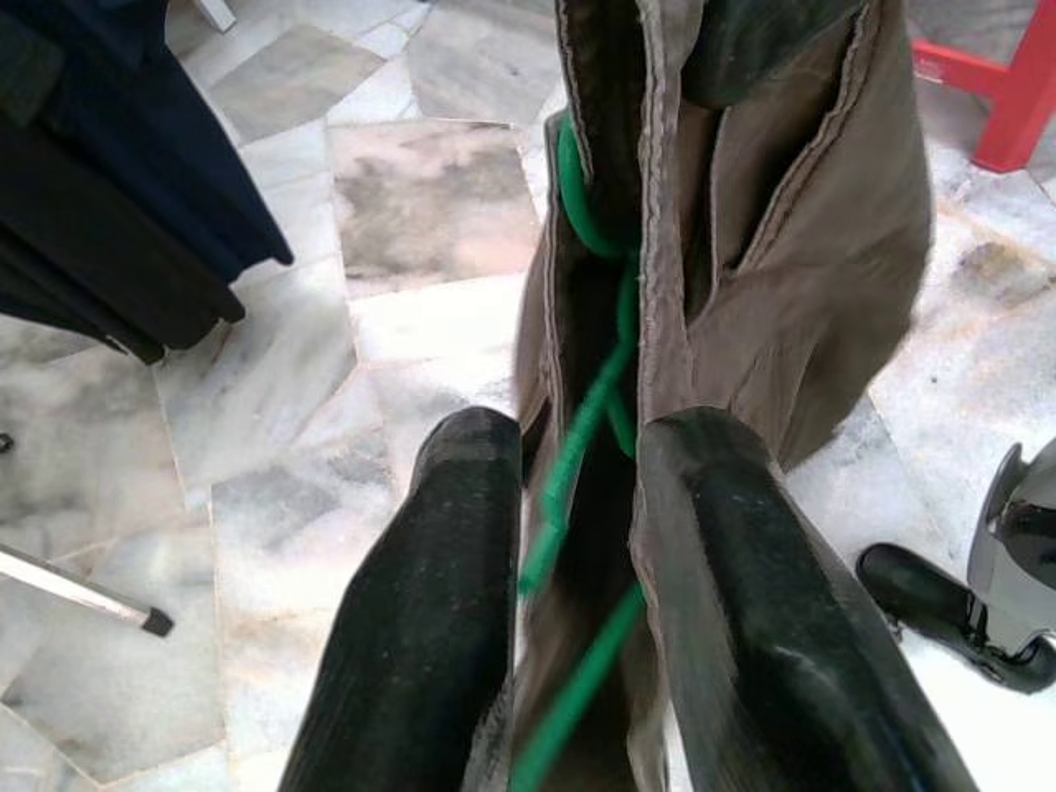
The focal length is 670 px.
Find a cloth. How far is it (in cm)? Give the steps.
Position in the image: (126, 108)
Edge pixels: (86, 160), (203, 102)
Size in pixels = √((203 − 86)² + (160 − 102)²) = 131 px
Real size ≈ 12.6 cm
Depth = focal length × real size ÷ size in pixels = 670 × 12.6 ÷ 131 = 64.4 cm
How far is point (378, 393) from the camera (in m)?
0.907
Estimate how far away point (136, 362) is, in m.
0.998
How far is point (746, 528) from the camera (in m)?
0.066
